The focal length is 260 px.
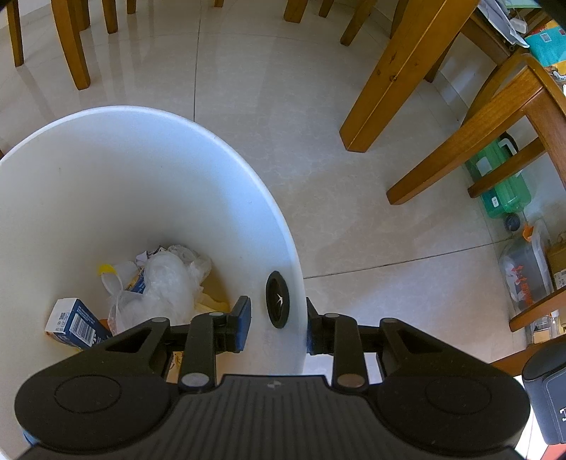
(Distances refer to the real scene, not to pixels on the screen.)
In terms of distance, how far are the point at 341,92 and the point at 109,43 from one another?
736 millimetres

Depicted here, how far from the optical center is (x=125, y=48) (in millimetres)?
512

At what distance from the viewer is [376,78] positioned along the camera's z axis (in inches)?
15.20

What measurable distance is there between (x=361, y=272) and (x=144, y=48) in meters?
0.804

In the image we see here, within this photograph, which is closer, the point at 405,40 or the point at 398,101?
the point at 405,40

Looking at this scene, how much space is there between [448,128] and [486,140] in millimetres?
596

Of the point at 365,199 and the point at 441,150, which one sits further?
the point at 365,199

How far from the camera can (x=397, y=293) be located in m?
0.443

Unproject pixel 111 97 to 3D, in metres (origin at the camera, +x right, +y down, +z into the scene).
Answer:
(-0.388, -0.323, 0.441)

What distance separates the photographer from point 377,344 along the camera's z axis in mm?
82

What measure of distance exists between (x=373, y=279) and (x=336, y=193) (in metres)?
0.172

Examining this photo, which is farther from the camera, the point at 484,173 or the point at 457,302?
the point at 484,173

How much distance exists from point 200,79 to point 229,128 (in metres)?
0.187

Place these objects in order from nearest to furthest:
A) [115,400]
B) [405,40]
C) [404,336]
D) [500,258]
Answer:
[115,400], [404,336], [405,40], [500,258]

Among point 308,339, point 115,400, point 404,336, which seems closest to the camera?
point 115,400

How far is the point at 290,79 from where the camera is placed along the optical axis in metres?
0.589

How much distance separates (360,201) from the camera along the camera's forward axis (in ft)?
1.618

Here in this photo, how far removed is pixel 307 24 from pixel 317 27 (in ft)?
0.141

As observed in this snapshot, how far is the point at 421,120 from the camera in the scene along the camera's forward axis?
69.1 centimetres

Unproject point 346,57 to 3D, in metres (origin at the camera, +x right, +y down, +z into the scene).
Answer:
(0.218, -0.620, 0.726)

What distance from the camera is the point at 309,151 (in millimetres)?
506

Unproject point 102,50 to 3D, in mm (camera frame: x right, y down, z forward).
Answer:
(-538, -564, 492)

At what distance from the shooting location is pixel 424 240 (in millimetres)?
505
